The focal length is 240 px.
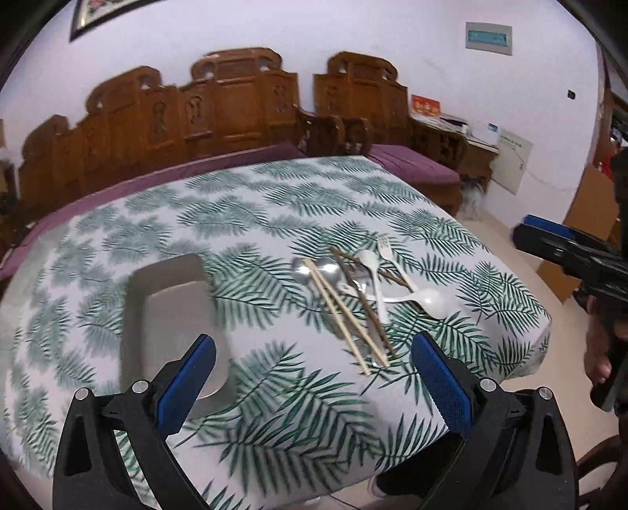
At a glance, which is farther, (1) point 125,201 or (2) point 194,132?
(2) point 194,132

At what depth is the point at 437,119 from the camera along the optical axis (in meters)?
1.44

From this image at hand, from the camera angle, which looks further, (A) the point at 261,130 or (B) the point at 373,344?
(A) the point at 261,130

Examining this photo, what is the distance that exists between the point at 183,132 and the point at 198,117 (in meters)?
0.12

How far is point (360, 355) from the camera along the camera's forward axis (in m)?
0.27

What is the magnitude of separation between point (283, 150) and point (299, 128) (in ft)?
0.64

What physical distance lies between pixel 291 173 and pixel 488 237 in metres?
1.50

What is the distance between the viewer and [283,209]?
0.51 metres

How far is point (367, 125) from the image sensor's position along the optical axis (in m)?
0.84

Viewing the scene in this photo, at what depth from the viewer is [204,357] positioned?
0.326 ft

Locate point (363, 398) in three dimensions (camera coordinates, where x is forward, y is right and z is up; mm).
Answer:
(230, 54, -142)

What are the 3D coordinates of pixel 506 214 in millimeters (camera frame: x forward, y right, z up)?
(1376, 1471, 401)

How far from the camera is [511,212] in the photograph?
1.33m

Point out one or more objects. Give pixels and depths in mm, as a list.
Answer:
- grey tray (169, 310): 295 mm

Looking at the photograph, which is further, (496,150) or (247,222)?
(496,150)

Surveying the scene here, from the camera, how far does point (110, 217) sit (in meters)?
0.50

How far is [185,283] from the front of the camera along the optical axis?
332mm

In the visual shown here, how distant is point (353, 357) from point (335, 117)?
87.6 centimetres
